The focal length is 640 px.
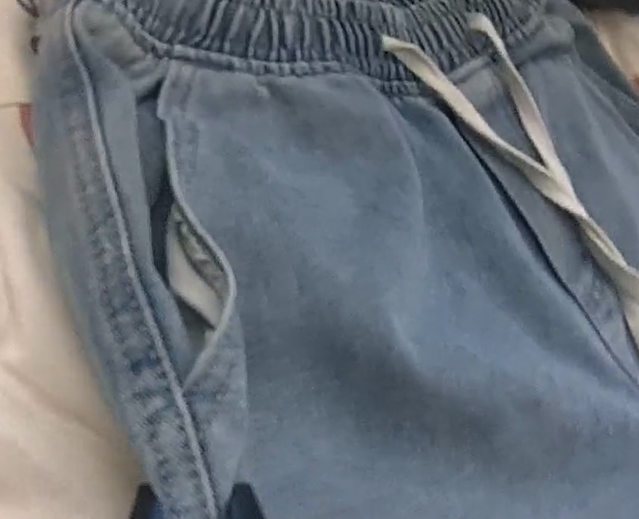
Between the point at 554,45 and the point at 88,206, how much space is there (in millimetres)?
310

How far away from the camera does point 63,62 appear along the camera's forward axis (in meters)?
0.18

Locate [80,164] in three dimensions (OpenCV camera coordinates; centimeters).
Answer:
(-7.0, -3.0, 17.7)

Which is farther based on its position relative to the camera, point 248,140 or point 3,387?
point 248,140

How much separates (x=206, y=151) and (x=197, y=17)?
0.190ft

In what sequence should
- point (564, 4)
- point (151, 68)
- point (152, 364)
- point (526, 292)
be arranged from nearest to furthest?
point (152, 364) < point (151, 68) < point (526, 292) < point (564, 4)

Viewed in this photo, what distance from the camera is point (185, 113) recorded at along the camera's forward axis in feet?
0.69

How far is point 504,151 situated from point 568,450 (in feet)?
0.45

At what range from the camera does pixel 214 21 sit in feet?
0.74

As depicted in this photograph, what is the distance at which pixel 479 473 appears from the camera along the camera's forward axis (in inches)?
8.42

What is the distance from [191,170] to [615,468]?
22.3 cm

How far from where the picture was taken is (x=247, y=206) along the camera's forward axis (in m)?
0.20

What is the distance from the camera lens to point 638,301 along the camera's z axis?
0.31 meters

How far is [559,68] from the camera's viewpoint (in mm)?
359

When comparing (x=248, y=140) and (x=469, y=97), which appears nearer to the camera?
(x=248, y=140)

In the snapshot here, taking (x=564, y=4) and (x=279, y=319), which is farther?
(x=564, y=4)

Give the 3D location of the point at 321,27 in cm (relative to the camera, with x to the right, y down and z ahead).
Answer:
(0.4, -9.8, 25.4)

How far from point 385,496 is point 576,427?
0.349 feet

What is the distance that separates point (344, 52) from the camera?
10.17 inches

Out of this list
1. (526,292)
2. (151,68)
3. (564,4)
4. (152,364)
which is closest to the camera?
(152,364)

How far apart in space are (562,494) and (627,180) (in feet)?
0.67

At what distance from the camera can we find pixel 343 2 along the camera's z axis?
0.849 ft

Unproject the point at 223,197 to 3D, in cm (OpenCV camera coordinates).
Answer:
(-3.0, -2.0, 20.2)
